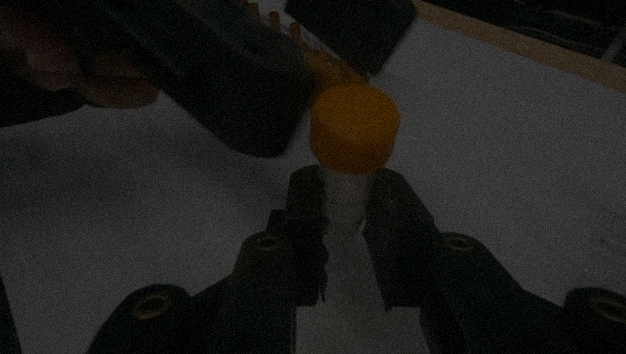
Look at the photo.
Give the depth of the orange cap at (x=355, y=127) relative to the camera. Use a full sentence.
Looking through the camera, the orange cap at (x=355, y=127) is about 2.5 inches away.

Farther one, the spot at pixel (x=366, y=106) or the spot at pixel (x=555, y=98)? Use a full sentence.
Of the spot at pixel (x=366, y=106) and the spot at pixel (x=555, y=98), the one with the larger depth is the spot at pixel (x=555, y=98).

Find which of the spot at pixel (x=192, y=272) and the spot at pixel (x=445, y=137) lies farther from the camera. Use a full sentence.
Comparing the spot at pixel (x=192, y=272) with the spot at pixel (x=445, y=137), the object at greater depth is the spot at pixel (x=445, y=137).

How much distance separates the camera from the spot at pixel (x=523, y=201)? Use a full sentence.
The spot at pixel (x=523, y=201) is at a depth of 9.3 inches.

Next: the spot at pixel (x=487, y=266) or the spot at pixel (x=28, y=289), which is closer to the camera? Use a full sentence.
Checking the spot at pixel (x=487, y=266) against the spot at pixel (x=28, y=289), the one with less depth is the spot at pixel (x=487, y=266).

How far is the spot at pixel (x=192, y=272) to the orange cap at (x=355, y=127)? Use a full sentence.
Measured point to point, the spot at pixel (x=192, y=272) and the orange cap at (x=355, y=127) are 7.2 inches apart.

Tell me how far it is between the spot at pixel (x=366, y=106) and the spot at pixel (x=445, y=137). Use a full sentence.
The real-world distance between the spot at pixel (x=366, y=106) and the spot at pixel (x=445, y=137) is approximately 9.5 inches.

